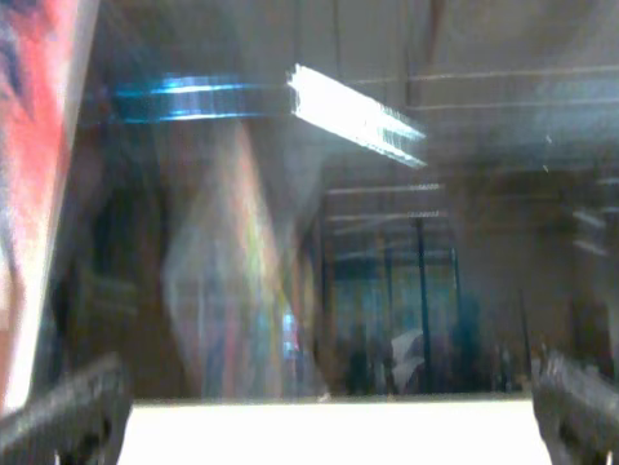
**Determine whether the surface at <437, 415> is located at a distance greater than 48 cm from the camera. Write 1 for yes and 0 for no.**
1

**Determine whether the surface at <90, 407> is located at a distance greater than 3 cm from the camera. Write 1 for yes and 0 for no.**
1

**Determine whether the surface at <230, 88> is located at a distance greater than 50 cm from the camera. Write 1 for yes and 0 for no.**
1

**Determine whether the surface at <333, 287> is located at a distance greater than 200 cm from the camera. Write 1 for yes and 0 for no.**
0

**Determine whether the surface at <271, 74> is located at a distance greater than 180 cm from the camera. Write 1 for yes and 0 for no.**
0

